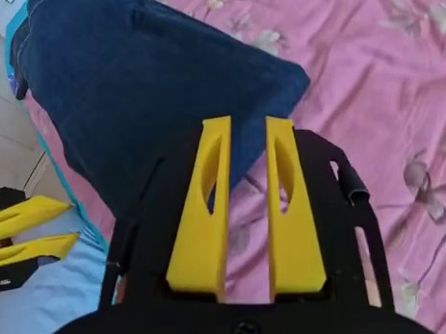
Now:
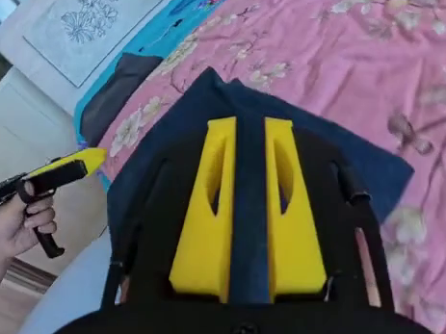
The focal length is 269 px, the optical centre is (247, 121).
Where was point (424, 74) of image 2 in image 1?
out of view
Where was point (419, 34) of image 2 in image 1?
out of view
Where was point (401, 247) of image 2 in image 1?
hidden
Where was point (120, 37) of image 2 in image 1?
out of view
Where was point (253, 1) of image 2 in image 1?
out of view
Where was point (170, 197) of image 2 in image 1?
on the gripper
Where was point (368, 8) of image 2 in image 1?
out of view
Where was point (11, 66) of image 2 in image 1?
out of view
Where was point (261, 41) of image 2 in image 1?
out of view
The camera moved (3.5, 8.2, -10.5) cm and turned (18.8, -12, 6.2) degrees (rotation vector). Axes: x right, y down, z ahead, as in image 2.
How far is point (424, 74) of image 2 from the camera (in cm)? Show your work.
In image 1: out of view, so can't triangulate
Depth ≈ 26.6 cm
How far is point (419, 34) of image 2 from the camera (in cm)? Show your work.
In image 1: out of view, so can't triangulate
Depth ≈ 31.0 cm
